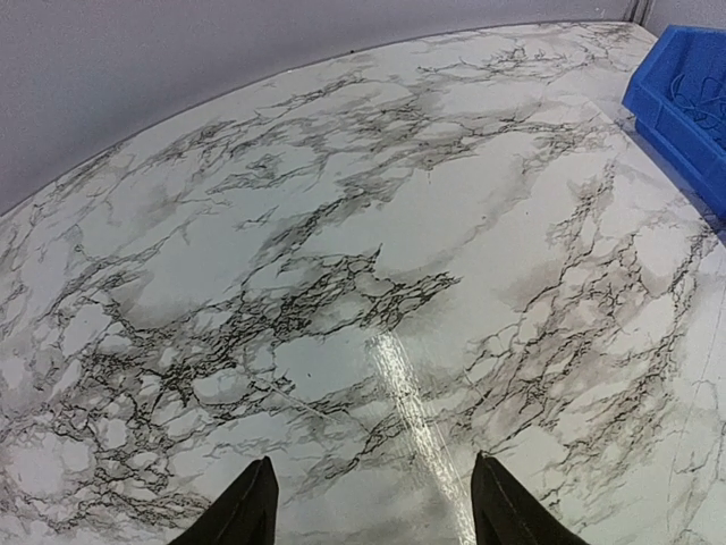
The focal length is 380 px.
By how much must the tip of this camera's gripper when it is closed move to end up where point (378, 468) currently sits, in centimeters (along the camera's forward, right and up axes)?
(9.7, 0.3, -4.8)

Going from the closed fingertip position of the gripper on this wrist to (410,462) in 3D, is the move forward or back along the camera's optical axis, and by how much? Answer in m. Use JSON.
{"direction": "forward", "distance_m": 0.097}

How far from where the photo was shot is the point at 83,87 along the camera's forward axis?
0.319 meters

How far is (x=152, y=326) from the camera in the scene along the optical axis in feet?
0.807

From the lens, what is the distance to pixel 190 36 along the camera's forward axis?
13.19 inches

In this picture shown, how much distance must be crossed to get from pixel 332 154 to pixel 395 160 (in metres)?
0.053

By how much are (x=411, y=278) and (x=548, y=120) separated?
0.711 feet

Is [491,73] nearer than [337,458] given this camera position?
No

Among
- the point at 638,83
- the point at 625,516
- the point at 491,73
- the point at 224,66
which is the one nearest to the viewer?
the point at 625,516

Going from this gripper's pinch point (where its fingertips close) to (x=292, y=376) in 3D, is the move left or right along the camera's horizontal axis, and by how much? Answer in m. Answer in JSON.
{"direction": "left", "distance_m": 0.047}

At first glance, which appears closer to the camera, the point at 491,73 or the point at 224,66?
the point at 491,73

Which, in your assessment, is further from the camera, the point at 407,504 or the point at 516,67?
the point at 516,67

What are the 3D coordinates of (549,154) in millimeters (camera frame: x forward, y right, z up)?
(291, 153, 107)

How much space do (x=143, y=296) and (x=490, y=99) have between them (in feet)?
1.167

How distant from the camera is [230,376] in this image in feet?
0.733

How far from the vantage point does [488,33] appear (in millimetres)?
410

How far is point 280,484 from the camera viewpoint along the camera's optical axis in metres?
0.189

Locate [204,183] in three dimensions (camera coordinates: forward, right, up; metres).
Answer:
(0.311, -0.147, 0.086)

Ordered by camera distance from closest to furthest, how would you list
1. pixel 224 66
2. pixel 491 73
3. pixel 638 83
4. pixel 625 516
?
pixel 625 516 < pixel 638 83 < pixel 491 73 < pixel 224 66

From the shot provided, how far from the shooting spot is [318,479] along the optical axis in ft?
0.622

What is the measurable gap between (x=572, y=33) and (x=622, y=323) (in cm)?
44.3

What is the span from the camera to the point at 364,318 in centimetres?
23.5

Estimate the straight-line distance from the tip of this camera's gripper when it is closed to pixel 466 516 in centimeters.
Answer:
11.7

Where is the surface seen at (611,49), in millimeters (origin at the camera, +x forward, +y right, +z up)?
(390, 334, 319)

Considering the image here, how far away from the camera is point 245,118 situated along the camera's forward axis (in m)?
0.354

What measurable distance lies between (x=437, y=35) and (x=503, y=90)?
143 millimetres

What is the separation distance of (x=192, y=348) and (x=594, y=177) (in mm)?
336
